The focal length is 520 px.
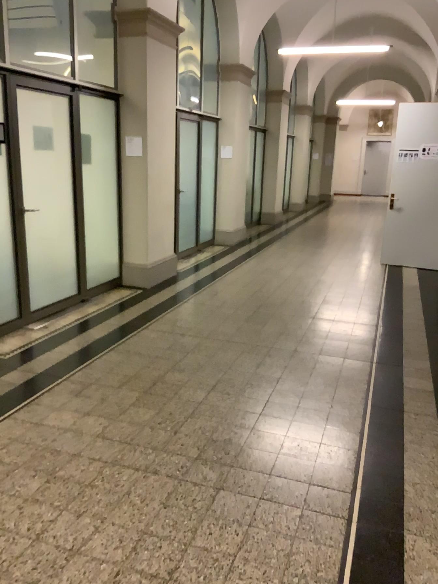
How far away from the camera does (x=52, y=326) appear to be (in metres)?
4.61

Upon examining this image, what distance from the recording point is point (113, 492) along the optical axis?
2460mm

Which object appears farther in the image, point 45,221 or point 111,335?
point 45,221

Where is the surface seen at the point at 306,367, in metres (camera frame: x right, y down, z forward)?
(0.67, 0.58, 4.00)

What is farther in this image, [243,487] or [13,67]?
[13,67]

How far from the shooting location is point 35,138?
182 inches

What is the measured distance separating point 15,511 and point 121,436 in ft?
2.49

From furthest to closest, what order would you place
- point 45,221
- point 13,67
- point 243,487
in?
point 45,221
point 13,67
point 243,487

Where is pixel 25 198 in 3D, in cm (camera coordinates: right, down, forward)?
(-170, -82, 458)

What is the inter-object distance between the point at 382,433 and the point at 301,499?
86 cm

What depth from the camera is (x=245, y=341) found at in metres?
4.51

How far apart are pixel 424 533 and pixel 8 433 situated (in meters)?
2.18

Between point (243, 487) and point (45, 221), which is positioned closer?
point (243, 487)

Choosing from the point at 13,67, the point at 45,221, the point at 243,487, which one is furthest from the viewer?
the point at 45,221

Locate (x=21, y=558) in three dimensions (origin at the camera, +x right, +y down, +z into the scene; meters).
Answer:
(-0.78, 1.04, 2.04)

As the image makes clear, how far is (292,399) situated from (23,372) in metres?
1.90

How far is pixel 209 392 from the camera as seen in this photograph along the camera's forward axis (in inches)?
140

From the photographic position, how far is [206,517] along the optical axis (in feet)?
7.59

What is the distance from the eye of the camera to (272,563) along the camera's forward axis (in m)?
2.06

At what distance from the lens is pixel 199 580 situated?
196 centimetres

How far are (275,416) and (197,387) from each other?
0.64 meters

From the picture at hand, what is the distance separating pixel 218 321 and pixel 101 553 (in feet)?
9.91

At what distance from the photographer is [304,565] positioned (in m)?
2.06
